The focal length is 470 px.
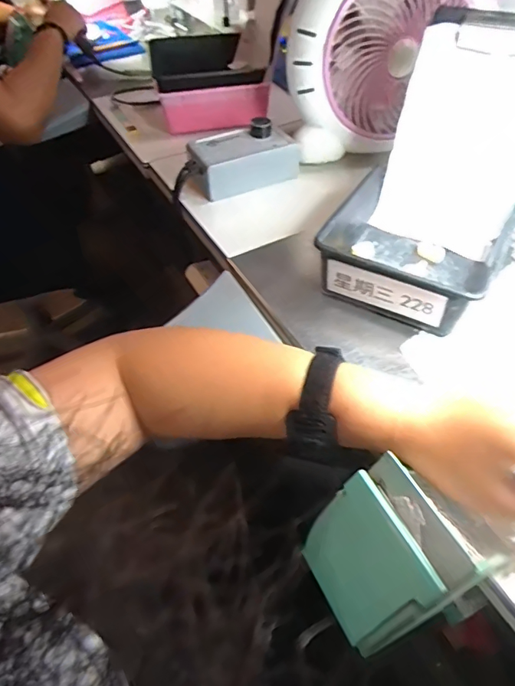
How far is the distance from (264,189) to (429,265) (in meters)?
0.25

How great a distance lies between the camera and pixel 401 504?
27.0cm

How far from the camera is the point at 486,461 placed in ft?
0.94

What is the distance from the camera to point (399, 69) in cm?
56.4

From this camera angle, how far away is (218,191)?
0.61 m

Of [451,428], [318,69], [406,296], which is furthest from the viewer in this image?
[318,69]

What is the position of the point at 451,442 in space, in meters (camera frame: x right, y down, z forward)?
(0.123, 0.063, 0.295)

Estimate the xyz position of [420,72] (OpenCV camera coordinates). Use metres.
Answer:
(0.166, -0.276, 0.475)

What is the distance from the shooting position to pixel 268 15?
0.74m

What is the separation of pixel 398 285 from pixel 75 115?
0.69 meters

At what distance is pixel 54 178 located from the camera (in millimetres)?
838

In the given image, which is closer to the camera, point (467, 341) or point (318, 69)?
point (467, 341)

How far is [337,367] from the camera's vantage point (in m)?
0.35

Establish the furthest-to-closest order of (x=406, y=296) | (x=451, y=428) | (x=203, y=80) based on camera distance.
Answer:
(x=203, y=80), (x=406, y=296), (x=451, y=428)

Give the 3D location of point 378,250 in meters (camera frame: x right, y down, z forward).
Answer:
(0.135, -0.103, 0.521)

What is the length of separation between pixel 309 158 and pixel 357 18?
165mm

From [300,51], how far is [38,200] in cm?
58.4

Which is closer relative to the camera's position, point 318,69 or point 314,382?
point 314,382

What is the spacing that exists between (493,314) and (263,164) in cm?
33.9

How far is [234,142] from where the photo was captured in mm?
613

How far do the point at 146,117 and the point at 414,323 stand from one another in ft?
1.98

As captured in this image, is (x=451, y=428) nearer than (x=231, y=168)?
Yes

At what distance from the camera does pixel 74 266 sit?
3.240 feet
